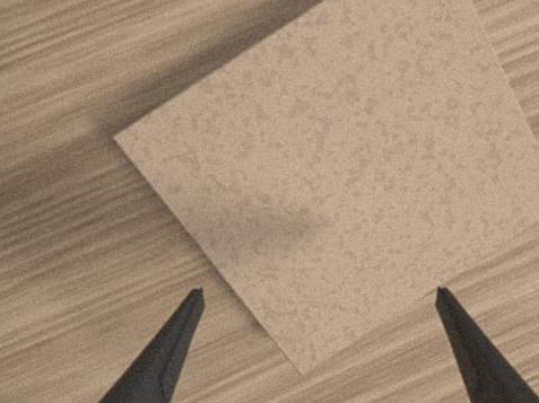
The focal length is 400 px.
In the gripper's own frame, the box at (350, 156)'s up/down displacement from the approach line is 3 centimetres up.
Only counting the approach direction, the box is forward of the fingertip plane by 5 centimetres.
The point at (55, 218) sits 14 centimetres from the gripper's fingertips.
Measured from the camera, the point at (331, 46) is 16 centimetres away.
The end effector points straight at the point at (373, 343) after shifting 3 centimetres right and 9 centimetres down.
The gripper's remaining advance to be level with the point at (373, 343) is 7 centimetres.
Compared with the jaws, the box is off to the right.
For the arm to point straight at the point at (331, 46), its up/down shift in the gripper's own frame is 7 centimetres up.
